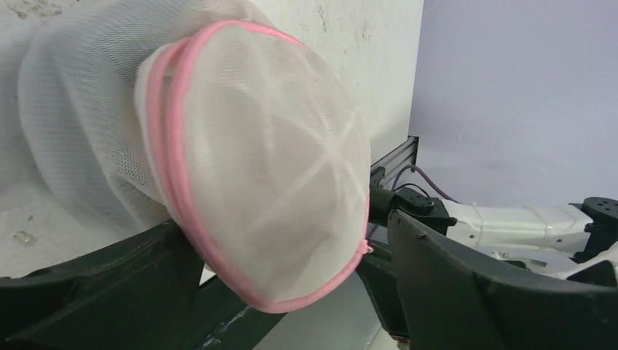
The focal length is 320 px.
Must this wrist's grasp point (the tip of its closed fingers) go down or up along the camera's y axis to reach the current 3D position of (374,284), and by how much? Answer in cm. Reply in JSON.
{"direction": "down", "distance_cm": 5.9}

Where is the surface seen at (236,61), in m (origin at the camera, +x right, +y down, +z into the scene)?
(-0.026, -0.043, 0.116)

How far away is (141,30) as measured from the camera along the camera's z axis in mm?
133

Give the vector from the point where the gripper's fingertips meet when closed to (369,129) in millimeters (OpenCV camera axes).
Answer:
(110, -101, 385)

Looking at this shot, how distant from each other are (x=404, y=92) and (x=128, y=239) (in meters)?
0.621

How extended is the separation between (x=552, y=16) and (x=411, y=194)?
0.412 m

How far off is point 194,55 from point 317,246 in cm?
9.3

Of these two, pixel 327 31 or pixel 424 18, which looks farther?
pixel 424 18

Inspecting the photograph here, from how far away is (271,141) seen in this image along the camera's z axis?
0.124 metres

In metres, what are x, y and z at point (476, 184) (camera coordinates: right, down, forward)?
(0.392, 0.014, 0.724)

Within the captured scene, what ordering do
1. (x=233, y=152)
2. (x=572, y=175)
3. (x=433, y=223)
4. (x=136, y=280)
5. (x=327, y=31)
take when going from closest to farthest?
1. (x=136, y=280)
2. (x=233, y=152)
3. (x=327, y=31)
4. (x=433, y=223)
5. (x=572, y=175)

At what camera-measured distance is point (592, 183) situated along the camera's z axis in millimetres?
597

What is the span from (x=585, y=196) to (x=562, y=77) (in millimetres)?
238

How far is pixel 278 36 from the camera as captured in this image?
13.2 centimetres

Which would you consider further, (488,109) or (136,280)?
(488,109)

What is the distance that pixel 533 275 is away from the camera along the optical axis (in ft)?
0.243

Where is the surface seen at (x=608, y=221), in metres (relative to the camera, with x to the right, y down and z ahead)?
(0.412, 0.058, 0.426)

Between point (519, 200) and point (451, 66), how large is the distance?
12.87 inches

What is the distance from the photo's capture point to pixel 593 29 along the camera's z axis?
52.6 centimetres

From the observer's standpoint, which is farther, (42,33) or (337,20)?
(337,20)

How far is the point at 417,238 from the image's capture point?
10.8cm

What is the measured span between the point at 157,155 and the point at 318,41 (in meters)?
0.305

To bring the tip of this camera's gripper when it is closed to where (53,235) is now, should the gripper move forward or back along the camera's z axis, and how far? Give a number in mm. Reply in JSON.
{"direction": "forward", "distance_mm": 37}

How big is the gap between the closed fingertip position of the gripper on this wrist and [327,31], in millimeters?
294

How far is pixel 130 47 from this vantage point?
0.132m

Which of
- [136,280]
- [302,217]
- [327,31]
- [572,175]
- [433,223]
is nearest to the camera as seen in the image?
[136,280]

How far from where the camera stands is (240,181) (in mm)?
115
